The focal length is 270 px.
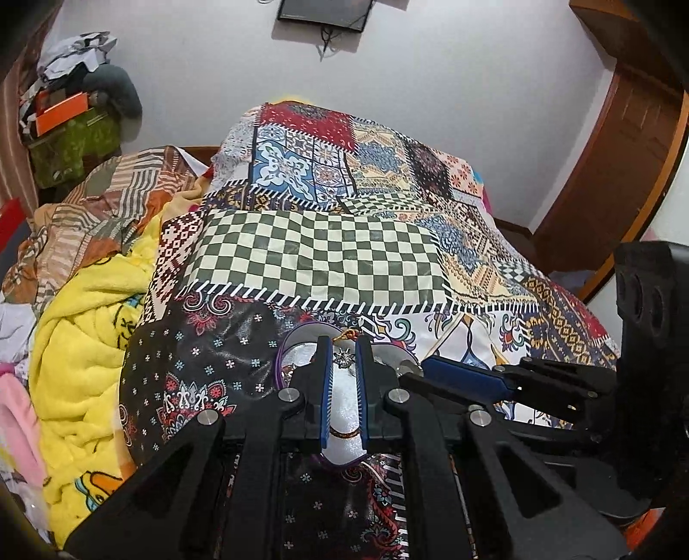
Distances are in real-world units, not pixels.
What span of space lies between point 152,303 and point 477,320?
1.054ft

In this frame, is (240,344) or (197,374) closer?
(197,374)

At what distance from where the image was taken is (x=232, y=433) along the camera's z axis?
6.1 centimetres

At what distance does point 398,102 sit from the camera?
3.810 ft

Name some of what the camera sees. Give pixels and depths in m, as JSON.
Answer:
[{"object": "small star", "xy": [343, 359], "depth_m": 0.172}]

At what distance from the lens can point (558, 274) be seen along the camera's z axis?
4.499ft

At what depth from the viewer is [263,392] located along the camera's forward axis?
166 mm

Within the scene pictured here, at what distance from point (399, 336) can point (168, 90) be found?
150.8cm

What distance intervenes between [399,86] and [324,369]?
145.6 centimetres

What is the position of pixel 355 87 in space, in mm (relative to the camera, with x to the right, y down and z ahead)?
(49, -953, 1082)

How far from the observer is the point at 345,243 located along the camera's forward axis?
0.886ft

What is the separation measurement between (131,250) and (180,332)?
1.067 ft

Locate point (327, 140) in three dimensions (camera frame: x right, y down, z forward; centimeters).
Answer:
(-4.2, -31.2, 54.6)

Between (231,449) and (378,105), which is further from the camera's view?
(378,105)

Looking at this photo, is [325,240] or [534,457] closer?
[534,457]

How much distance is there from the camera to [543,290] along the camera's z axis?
0.32 metres

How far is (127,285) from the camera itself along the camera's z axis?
0.23 m

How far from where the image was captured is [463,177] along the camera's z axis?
0.70 meters
